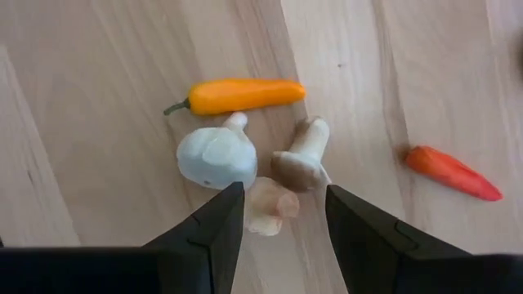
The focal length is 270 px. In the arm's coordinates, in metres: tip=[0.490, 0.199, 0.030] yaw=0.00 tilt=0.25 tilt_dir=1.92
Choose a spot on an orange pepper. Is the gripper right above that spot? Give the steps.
Orange pepper: at (238, 95)
Where the gripper would land: (289, 184)
Offset right in the image ≈ -0.024 m
Offset up in the image ≈ 0.041 m
Image right, in the arm's axes = (cos(yaw), sin(yaw)) = (cos(0.00), sin(0.00)) = (1.000, 0.000)
Image up, in the arm's axes = (-sin(yaw), cos(yaw)) = (0.000, 1.000)
Move = offset right * image right + offset up * image up = -0.024 * (1.000, 0.000) + 0.041 * (0.000, 1.000) = (-0.024, 0.041) m
New position = tip + move = (0.490, 0.199) + (-0.024, 0.041) = (0.466, 0.240) m
Distance to move = sqrt((-0.024)^2 + 0.041^2) = 0.048 m
Lined up (within 0.02 m)? 0.048 >= 0.02, so no
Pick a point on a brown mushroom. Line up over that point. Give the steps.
Brown mushroom: at (301, 155)
Where the gripper would land: (289, 184)
Offset right in the image ≈ 0.006 m
Offset up in the image ≈ 0.014 m
Image right, in the arm's axes = (cos(yaw), sin(yaw)) = (cos(0.00), sin(0.00)) = (1.000, 0.000)
Image up, in the arm's axes = (-sin(yaw), cos(yaw)) = (0.000, 1.000)
Move = offset right * image right + offset up * image up = 0.006 * (1.000, 0.000) + 0.014 * (0.000, 1.000) = (0.006, 0.014) m
New position = tip + move = (0.490, 0.199) + (0.006, 0.014) = (0.496, 0.213) m
Distance to move = sqrt(0.006^2 + 0.014^2) = 0.015 m
Lined up before the move (within 0.02 m)? 0.015 < 0.02, so yes
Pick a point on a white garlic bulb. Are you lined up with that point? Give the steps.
White garlic bulb: at (216, 158)
Where the gripper would land: (289, 184)
Offset right in the image ≈ -0.029 m
Offset up in the image ≈ 0.015 m
Image right, in the arm's axes = (cos(yaw), sin(yaw)) = (cos(0.00), sin(0.00)) = (1.000, 0.000)
Image up, in the arm's axes = (-sin(yaw), cos(yaw)) = (0.000, 1.000)
Move = offset right * image right + offset up * image up = -0.029 * (1.000, 0.000) + 0.015 * (0.000, 1.000) = (-0.029, 0.015) m
New position = tip + move = (0.490, 0.199) + (-0.029, 0.015) = (0.461, 0.214) m
Distance to move = sqrt((-0.029)^2 + 0.015^2) = 0.033 m
Lined up (within 0.02 m)? 0.033 >= 0.02, so no
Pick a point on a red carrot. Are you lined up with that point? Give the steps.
Red carrot: at (451, 173)
Where the gripper would land: (289, 184)
Offset right in the image ≈ 0.078 m
Offset up in the image ≈ 0.005 m
Image right, in the arm's axes = (cos(yaw), sin(yaw)) = (cos(0.00), sin(0.00)) = (1.000, 0.000)
Image up, in the arm's axes = (-sin(yaw), cos(yaw)) = (0.000, 1.000)
Move = offset right * image right + offset up * image up = 0.078 * (1.000, 0.000) + 0.005 * (0.000, 1.000) = (0.078, 0.005) m
New position = tip + move = (0.490, 0.199) + (0.078, 0.005) = (0.568, 0.204) m
Distance to move = sqrt(0.078^2 + 0.005^2) = 0.078 m
Lined up (within 0.02 m)? 0.078 >= 0.02, so no
